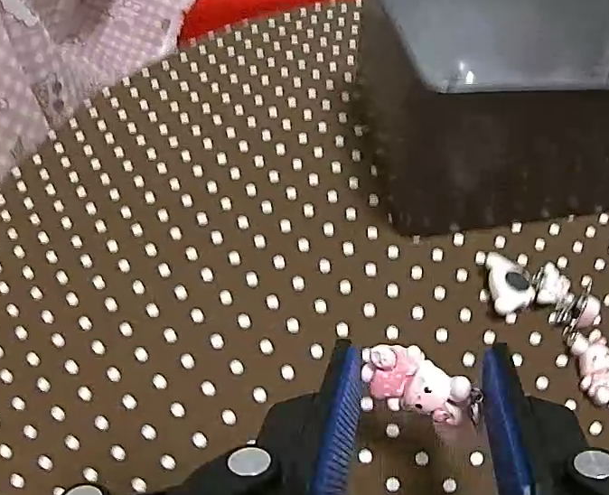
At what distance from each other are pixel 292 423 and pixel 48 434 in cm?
10.6

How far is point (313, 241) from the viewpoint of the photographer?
0.674 feet

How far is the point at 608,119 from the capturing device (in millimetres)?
170

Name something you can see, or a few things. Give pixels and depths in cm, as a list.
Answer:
- round table (150, 270): 19.8 cm
- pink bunny charm (411, 384): 12.5 cm

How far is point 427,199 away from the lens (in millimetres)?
191

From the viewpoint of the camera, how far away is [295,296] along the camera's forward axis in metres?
0.190

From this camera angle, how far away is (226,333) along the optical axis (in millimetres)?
181

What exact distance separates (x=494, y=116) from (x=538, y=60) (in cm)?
12.1

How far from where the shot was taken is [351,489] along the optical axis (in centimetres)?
14.7

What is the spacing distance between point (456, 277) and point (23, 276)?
0.165 m

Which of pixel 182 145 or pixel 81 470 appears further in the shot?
pixel 182 145

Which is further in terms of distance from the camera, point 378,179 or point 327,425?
point 378,179

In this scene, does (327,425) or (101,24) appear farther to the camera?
(101,24)

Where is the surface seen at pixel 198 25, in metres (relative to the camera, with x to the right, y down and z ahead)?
(-0.240, -0.460, 1.099)

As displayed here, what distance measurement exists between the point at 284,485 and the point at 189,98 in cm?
22.0

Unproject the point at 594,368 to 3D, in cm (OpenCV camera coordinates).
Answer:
(9.4, 4.1, 16.1)

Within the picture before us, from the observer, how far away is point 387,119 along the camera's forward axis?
7.95 inches

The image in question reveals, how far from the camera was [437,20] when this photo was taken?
0.231m
